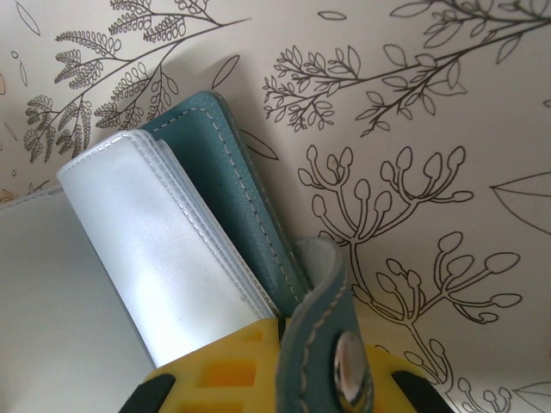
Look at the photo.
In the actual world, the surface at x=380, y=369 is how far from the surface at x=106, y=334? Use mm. Roughly 82 millimeters.
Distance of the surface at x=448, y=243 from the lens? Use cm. Somewhere near 6.9 centimeters.
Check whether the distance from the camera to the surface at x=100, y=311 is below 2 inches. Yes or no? no
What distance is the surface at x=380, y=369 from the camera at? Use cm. Around 6.3 centimeters.
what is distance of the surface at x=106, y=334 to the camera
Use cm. Close to 10.2 centimeters.
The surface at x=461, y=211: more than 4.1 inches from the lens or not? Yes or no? no
